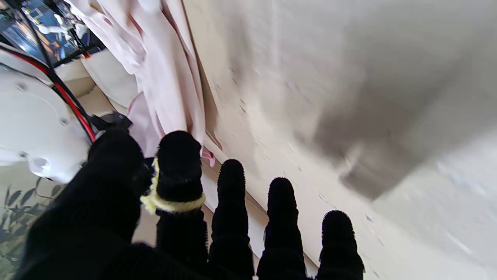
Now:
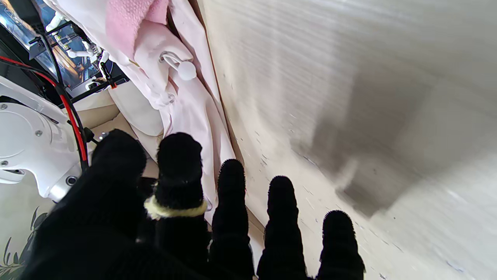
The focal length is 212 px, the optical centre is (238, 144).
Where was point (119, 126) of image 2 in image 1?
[97, 102]
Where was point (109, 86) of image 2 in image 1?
[81, 55]
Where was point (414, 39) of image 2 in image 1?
out of view
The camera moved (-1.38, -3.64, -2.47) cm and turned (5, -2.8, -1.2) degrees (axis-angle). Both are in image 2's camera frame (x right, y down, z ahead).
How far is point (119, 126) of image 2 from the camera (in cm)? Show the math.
In image 1: (97, 102)
Lens distortion: small
Without the rotation = (97, 102) rotated by (-5, 2.8, 1.2) degrees = (114, 119)
Disparity in y = 119 - 126 = -7 px, too small to triangulate
Depth by eye ≈ 92.4 cm
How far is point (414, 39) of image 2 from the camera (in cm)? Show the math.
In image 1: out of view, so can't triangulate
Depth by eye ≈ 6.2 cm
